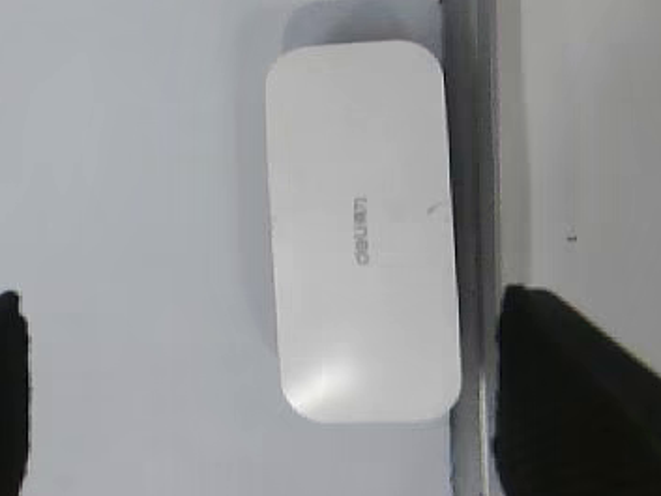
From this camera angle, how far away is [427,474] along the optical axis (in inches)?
13.33

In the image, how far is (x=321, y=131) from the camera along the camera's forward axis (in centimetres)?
30.8

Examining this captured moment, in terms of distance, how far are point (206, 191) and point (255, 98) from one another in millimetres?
39

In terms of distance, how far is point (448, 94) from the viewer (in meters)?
0.330

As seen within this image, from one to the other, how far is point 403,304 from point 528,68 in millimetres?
98

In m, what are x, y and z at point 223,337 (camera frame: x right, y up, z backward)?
(-0.039, -0.033, -0.342)

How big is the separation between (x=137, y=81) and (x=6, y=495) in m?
0.248

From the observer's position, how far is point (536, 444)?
0.362ft

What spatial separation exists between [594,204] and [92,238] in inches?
7.24

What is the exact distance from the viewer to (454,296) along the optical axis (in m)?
0.309

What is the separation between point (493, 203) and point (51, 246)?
16.5 centimetres

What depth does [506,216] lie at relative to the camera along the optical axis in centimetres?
33.7

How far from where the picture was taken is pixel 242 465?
1.132 ft

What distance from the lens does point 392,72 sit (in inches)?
11.99

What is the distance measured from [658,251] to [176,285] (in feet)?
0.566

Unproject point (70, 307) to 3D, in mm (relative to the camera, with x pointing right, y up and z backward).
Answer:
(-98, -23, -346)

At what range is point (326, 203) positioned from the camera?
310 mm

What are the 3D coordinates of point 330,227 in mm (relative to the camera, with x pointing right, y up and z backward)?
(0, 7, -311)
